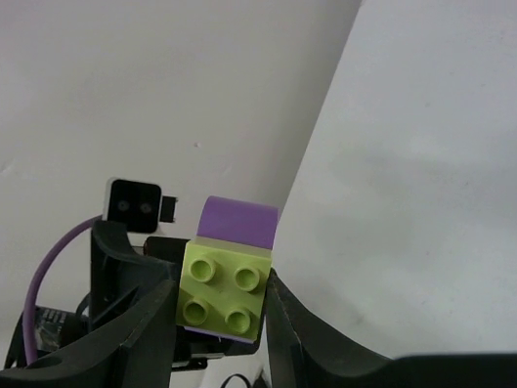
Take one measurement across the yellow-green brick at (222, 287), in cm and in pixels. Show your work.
Actual size ≈ 3.3 cm
Opposite edges: (214, 333), (231, 243)
Size in the image = √((231 − 214)² + (333 − 243)²) = 92 px
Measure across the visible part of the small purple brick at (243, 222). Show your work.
Actual size ≈ 3.1 cm
Opposite edges: (201, 215), (276, 229)
Size in the image = √((276 − 201)² + (229 − 215)²) = 76 px
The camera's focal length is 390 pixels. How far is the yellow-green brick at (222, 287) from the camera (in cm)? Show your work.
Distance = focal length × actual size / size in the image = 390 × 3.3 / 92 = 14.0 cm
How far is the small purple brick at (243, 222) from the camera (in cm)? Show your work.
Distance = focal length × actual size / size in the image = 390 × 3.1 / 76 = 15.9 cm
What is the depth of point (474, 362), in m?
0.03
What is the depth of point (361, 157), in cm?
48.2
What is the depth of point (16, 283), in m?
0.63
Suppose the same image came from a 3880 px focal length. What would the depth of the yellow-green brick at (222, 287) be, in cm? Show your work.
Distance = focal length × actual size / size in the image = 3880 × 3.3 / 92 = 139.2 cm
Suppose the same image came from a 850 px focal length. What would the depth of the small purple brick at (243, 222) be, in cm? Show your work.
Distance = focal length × actual size / size in the image = 850 × 3.1 / 76 = 34.7 cm
